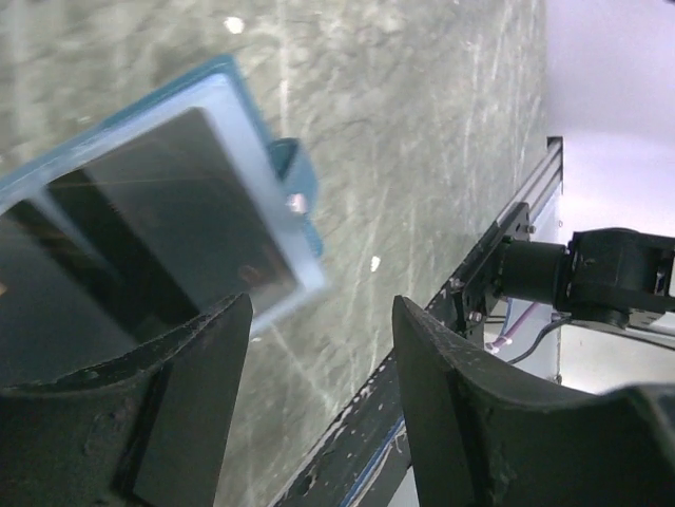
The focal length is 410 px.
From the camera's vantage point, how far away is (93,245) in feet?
0.43

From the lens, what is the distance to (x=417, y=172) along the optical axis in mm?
302

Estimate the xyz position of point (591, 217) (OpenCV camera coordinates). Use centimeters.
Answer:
(39.8, -6.1, 64.0)

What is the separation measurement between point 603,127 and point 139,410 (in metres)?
0.67

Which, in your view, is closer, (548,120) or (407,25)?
(407,25)

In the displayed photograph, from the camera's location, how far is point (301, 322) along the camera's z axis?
0.23 m

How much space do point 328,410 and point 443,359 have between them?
0.18 metres

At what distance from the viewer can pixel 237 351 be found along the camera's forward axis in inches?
5.17

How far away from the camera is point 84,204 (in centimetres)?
12.7

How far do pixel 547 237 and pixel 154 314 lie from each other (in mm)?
603

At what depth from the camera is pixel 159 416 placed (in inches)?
2.98

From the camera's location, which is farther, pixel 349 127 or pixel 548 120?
pixel 548 120

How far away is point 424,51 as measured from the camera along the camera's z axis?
0.954 ft

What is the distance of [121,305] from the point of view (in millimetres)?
140

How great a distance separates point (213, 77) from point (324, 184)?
89mm

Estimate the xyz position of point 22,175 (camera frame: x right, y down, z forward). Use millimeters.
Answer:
(-94, -24, 122)

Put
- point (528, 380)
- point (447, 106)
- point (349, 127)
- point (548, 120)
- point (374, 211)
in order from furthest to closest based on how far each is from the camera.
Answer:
point (548, 120), point (447, 106), point (374, 211), point (349, 127), point (528, 380)

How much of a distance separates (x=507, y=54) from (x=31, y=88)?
0.42 meters

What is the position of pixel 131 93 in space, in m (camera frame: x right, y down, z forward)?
(-0.072, -0.057, 0.144)

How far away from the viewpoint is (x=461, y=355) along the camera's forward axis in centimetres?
9.4

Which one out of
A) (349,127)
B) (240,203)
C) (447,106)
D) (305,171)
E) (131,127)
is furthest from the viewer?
(447,106)

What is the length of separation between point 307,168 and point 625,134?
0.56 metres

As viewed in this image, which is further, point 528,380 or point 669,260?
point 669,260
